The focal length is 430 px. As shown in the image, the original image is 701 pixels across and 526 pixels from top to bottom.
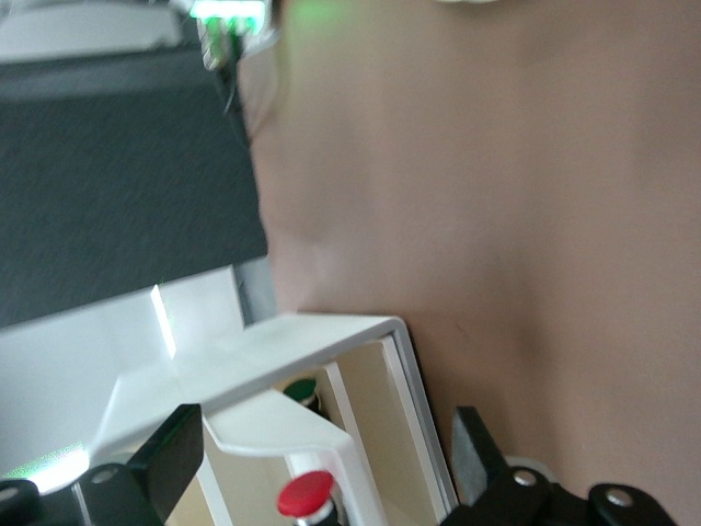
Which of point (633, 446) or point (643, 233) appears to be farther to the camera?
point (633, 446)

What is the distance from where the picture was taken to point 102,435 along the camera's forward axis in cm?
33.1

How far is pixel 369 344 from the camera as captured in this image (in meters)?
0.459

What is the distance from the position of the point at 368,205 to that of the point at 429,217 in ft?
0.318

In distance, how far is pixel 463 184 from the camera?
314mm

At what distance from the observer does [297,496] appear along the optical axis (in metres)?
0.272

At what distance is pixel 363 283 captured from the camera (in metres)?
0.497

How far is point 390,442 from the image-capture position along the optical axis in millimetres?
482

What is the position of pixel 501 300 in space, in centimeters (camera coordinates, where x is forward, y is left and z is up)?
(31.4, -10.9, -2.4)

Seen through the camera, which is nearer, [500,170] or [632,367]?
[632,367]

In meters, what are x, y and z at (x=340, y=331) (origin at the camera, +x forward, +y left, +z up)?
(0.440, 0.014, -0.066)

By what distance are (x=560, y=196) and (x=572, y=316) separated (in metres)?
0.075

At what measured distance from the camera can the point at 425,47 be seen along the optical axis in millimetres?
309

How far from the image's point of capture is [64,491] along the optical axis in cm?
10.4

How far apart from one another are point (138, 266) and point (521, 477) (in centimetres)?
281.6

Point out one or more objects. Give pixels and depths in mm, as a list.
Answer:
- red cap (303, 494): 272 mm
- green cap (298, 388): 458 mm
- cabinet (274, 363): 387 mm

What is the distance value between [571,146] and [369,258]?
261 millimetres
